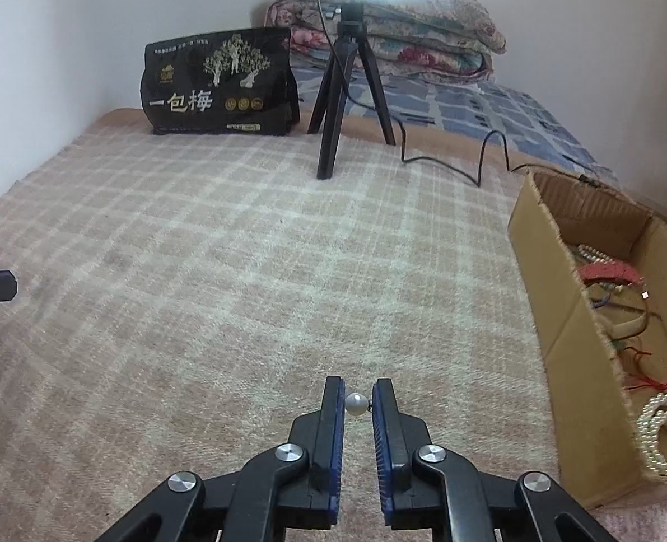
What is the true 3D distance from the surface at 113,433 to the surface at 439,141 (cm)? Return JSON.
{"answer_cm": 48.6}
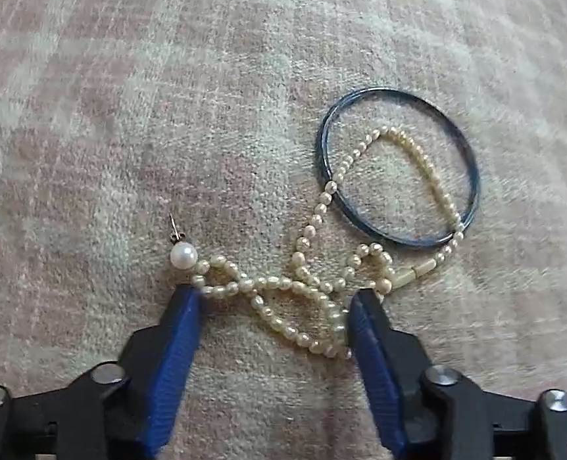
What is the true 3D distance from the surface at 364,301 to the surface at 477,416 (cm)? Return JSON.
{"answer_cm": 4.9}
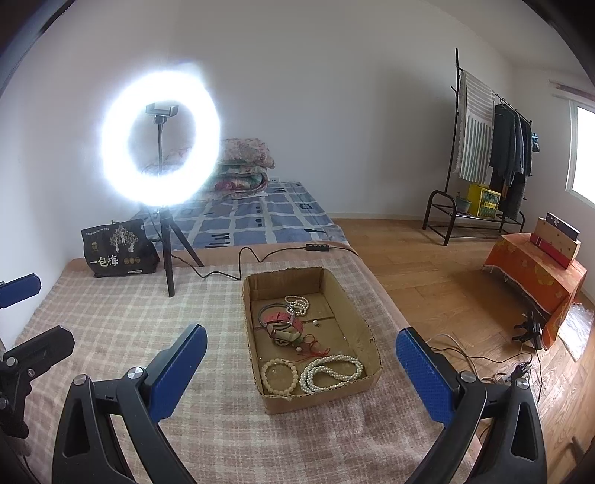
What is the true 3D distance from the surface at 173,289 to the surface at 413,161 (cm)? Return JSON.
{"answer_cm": 204.1}
